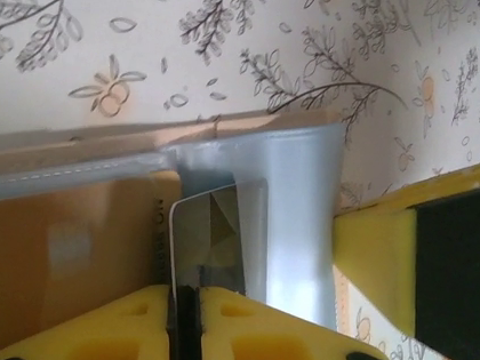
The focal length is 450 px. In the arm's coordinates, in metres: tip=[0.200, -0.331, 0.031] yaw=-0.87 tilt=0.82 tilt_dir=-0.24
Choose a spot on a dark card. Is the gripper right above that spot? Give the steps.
Dark card: pixel (207, 233)
Going straight down, the gripper lands at: (137, 288)
Error right in the image ≈ 0.013 m
Error up in the image ≈ 0.014 m
Image right, in the arm's axes = (cos(yaw), sin(yaw)) = (cos(-0.87), sin(-0.87)) = (0.645, -0.764)
Image up, in the arm's axes = (-sin(yaw), cos(yaw)) = (0.764, 0.645)
Move = error right × image right + error up × image up = 0.013 × (0.645, -0.764) + 0.014 × (0.764, 0.645) = (0.019, -0.001) m
New position = tip + move = (0.200, -0.331) + (0.019, -0.001) = (0.219, -0.332) m
Length of the move = √(0.019² + (-0.001)²) = 0.019 m
Lined up (within 0.02 m)? 0.019 < 0.02, so yes
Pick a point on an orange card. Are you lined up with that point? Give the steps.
Orange card: pixel (24, 293)
Going straight down, the gripper lands at: (137, 288)
Error right in the image ≈ -0.031 m
Error up in the image ≈ 0.009 m
Image right, in the arm's axes = (cos(yaw), sin(yaw)) = (cos(-0.87), sin(-0.87)) = (0.645, -0.764)
Image up, in the arm's axes = (-sin(yaw), cos(yaw)) = (0.764, 0.645)
Move = error right × image right + error up × image up = -0.031 × (0.645, -0.764) + 0.009 × (0.764, 0.645) = (-0.013, 0.029) m
New position = tip + move = (0.200, -0.331) + (-0.013, 0.029) = (0.187, -0.302) m
Length of the move = √((-0.013)² + 0.029²) = 0.032 m
Lined up (within 0.02 m)? 0.032 ≥ 0.02, so no
